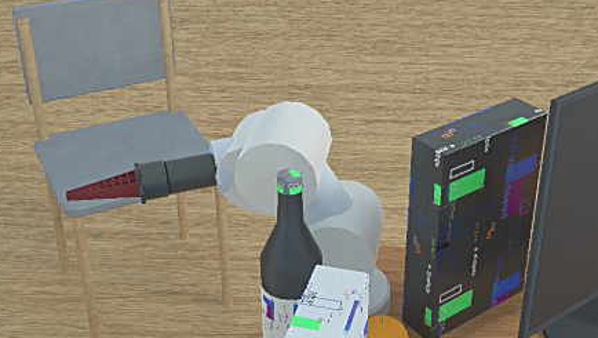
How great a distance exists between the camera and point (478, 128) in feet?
3.675

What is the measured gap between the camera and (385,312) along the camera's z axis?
4.109 ft

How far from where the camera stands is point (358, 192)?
4.032 feet

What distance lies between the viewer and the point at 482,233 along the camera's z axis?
3.888ft

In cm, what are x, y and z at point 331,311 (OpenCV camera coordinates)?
(3.5, 15.3, 96.2)

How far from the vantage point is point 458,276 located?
1192 mm

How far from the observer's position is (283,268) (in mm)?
1049

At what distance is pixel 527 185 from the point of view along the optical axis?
1.200m

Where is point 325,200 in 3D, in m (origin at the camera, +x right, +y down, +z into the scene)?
(0.036, 0.042, 1.167)

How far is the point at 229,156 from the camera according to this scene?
4.176 ft

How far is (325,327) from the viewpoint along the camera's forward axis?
94.0cm

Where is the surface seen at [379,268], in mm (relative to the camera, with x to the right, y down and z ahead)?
(124, 152, 1363)
